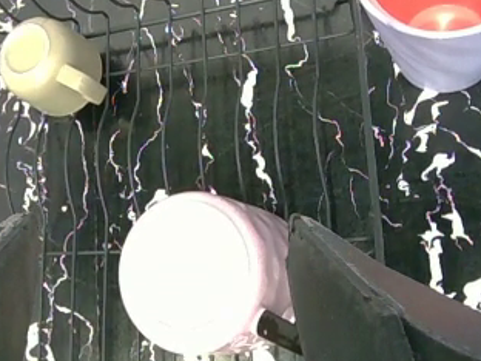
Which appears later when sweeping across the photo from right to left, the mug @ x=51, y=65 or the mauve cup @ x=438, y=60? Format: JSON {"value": "the mug"}
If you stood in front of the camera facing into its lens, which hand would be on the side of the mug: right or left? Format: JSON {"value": "right"}
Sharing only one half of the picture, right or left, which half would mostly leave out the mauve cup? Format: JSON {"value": "left"}
